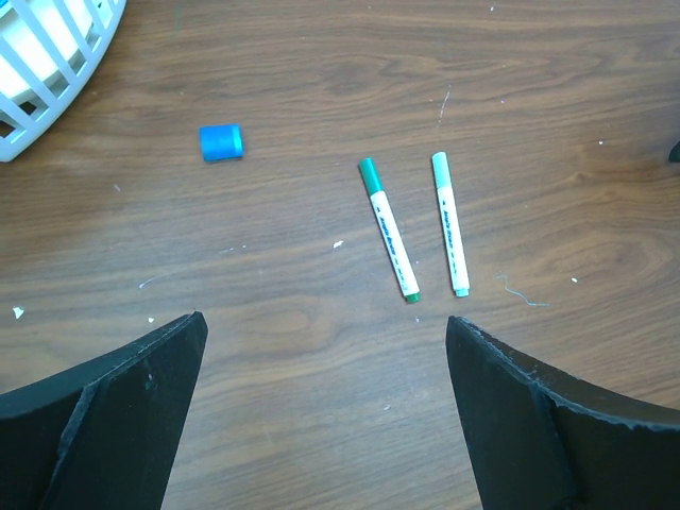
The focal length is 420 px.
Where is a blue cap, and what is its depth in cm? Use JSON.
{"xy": [220, 140], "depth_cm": 31.4}
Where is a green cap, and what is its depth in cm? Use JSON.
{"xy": [369, 172], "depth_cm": 33.8}
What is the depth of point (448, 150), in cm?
36.3
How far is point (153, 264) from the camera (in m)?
0.306
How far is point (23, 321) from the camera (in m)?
0.285
